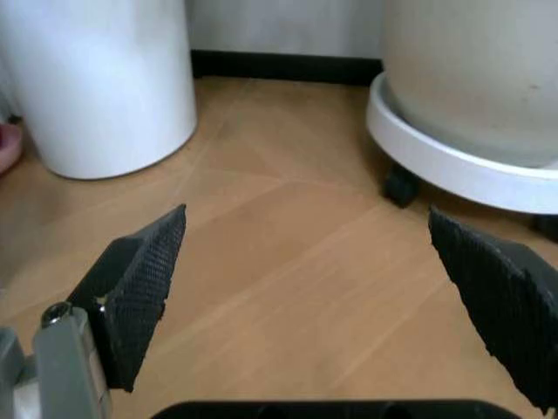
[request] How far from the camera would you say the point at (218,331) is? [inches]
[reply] 13.6 in, roughly.
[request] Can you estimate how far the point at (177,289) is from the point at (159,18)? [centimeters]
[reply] approx 36.7 cm
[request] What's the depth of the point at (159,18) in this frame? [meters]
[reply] The camera is 0.505 m from the point at (159,18).
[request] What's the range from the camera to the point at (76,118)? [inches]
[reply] Close to 19.6 in.
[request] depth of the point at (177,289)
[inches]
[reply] Looks like 15.2 in.
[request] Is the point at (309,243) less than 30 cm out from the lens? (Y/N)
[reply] N
